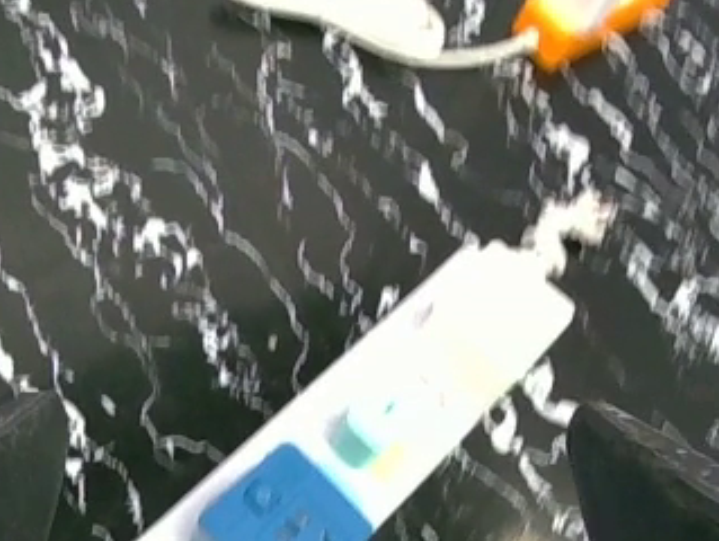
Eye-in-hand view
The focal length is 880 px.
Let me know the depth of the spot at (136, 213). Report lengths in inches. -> The camera is 21.6 in from the spot at (136, 213).
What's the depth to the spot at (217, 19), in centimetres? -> Its depth is about 64.9 cm.
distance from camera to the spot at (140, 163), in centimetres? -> The spot at (140, 163) sits about 56.8 cm away.
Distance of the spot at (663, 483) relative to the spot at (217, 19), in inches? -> Just about 23.4 in.
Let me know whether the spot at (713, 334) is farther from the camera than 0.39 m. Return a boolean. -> true
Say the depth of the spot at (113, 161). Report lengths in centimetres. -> Roughly 56.4 cm from the viewpoint.
